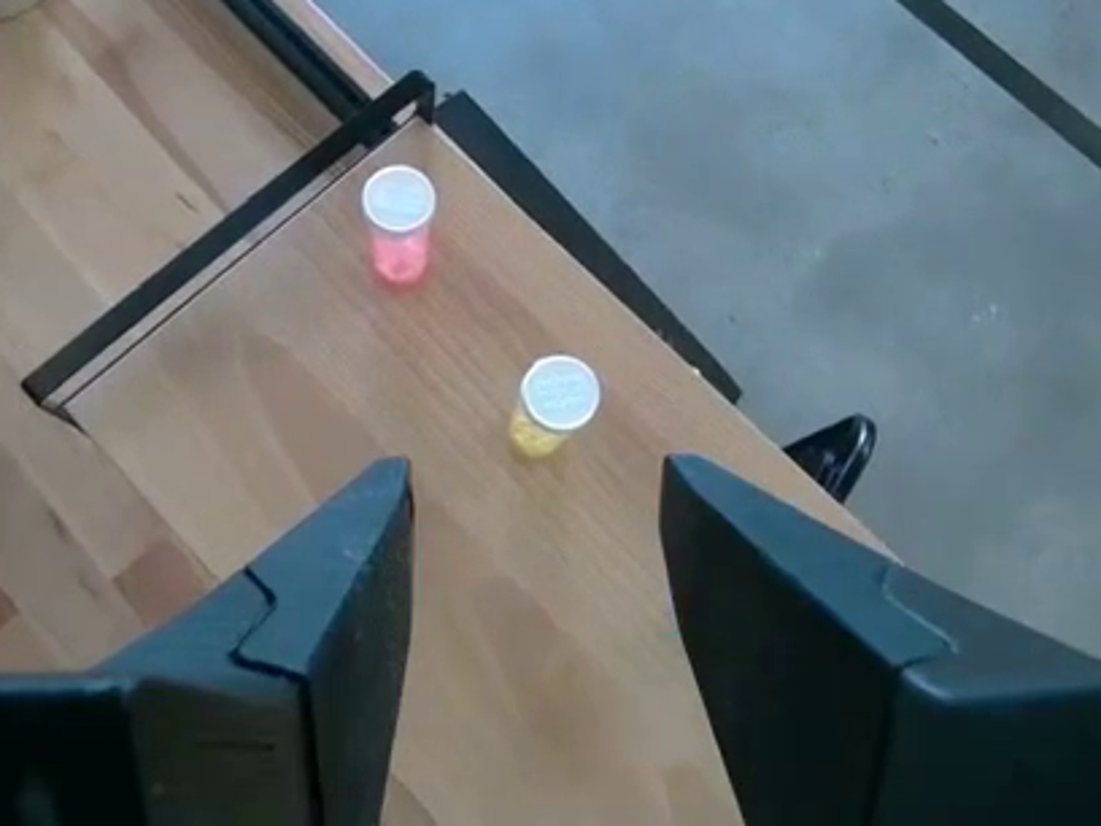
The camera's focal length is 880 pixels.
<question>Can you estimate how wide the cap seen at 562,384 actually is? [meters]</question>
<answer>0.027 m</answer>
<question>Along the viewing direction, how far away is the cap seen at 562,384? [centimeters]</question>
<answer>30.1 cm</answer>
